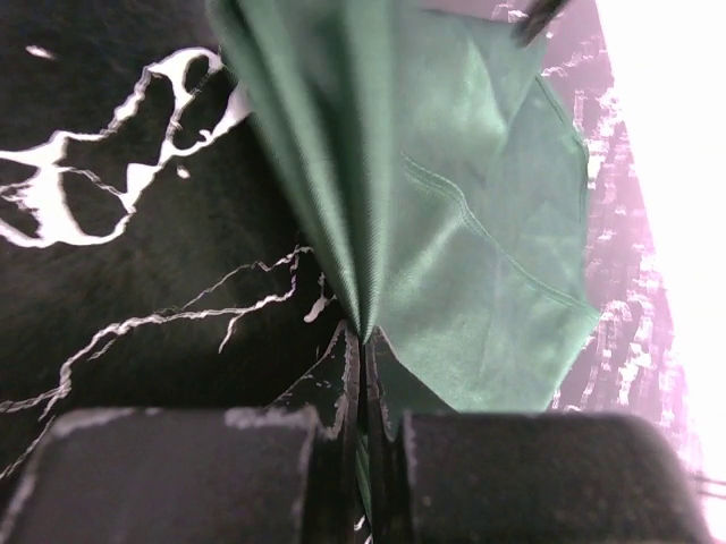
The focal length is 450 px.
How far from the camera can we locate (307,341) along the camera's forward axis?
0.148m

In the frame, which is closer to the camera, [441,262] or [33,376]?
[33,376]

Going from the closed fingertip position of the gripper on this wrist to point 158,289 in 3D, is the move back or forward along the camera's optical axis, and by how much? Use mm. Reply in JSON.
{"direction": "back", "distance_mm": 35}

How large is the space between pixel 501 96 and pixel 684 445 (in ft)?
1.884

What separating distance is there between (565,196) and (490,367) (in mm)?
186

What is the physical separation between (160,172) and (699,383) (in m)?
0.786

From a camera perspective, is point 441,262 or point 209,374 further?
point 441,262

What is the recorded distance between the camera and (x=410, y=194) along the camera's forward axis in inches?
7.04

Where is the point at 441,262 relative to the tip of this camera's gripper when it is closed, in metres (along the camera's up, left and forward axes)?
(0.026, -0.033, 0.038)

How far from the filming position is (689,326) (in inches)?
24.19

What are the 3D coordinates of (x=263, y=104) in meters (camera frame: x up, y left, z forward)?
(0.052, 0.031, 0.134)

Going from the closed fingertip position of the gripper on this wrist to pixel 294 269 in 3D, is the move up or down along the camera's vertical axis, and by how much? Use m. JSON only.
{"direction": "up", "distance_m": 0.022}

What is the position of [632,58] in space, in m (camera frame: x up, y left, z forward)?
(0.244, -0.295, 0.489)

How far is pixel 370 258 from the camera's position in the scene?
132mm

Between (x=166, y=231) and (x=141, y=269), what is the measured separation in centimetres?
1.2

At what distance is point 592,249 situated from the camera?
375 mm

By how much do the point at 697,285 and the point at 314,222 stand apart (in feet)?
2.080

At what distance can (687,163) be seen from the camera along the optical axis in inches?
20.18

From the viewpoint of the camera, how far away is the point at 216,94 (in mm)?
132

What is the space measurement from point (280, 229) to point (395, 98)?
0.074m

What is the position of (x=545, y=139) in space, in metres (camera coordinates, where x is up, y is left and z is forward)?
(0.098, -0.127, 0.315)

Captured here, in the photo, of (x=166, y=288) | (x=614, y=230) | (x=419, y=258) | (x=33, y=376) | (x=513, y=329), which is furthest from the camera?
(x=614, y=230)

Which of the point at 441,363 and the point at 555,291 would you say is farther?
the point at 555,291

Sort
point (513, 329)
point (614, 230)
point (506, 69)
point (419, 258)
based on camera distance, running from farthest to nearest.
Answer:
point (614, 230) → point (506, 69) → point (513, 329) → point (419, 258)

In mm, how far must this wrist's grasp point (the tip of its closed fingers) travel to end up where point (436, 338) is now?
43

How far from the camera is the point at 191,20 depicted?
0.128 metres

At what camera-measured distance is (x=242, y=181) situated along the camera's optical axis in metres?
0.135
